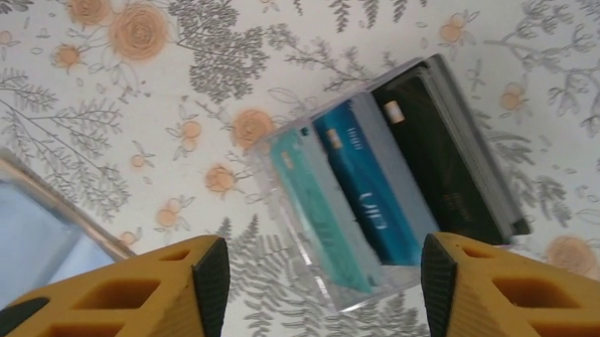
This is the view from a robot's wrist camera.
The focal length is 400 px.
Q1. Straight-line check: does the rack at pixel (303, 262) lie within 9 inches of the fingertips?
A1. Yes

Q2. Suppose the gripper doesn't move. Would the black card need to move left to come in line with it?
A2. Yes

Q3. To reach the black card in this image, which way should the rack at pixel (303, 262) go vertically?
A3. Up

